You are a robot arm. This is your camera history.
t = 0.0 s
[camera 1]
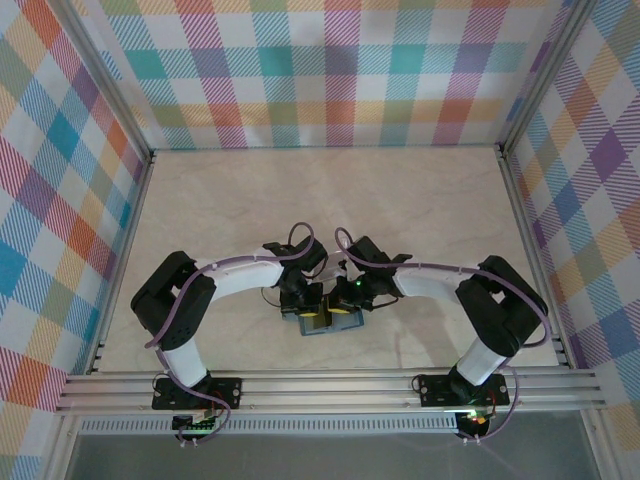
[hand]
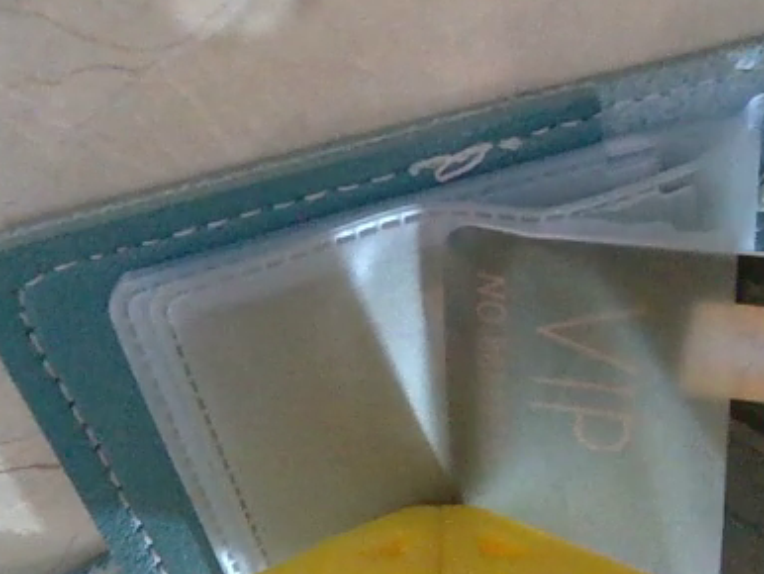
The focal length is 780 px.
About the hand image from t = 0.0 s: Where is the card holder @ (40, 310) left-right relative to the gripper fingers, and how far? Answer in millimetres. 36 to the left
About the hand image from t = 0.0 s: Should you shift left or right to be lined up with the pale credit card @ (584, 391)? right
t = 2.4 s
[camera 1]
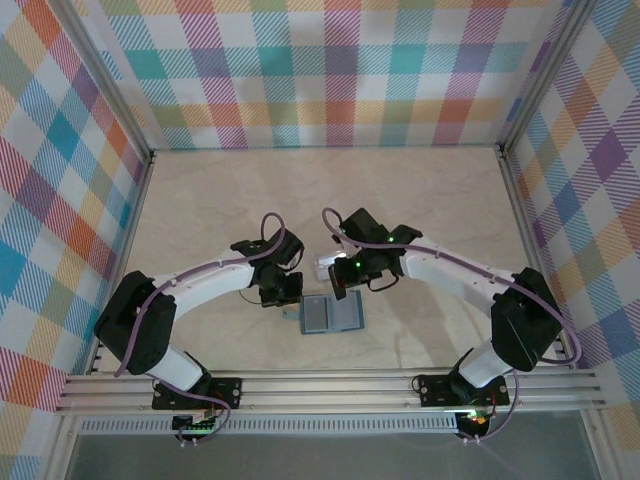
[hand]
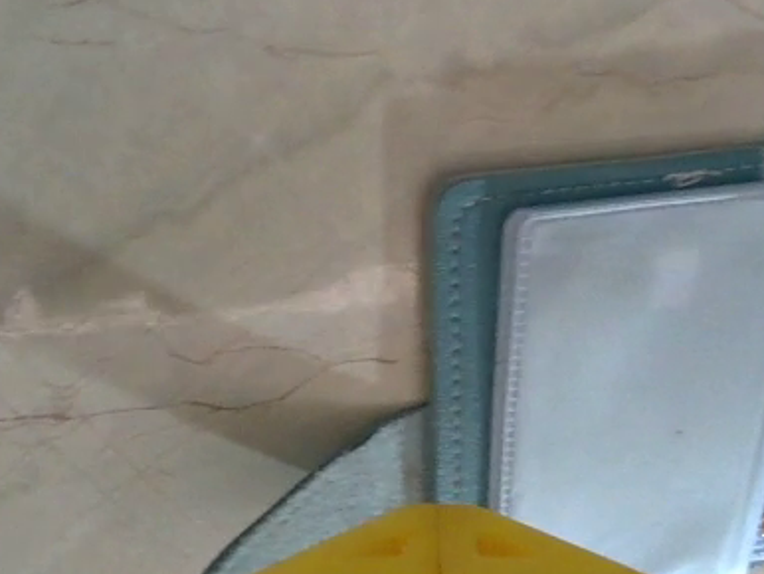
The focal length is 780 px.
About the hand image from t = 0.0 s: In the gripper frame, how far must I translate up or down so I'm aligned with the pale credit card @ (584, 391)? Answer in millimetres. 24 up
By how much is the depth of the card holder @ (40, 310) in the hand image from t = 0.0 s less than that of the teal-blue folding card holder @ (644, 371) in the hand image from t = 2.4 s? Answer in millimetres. 65
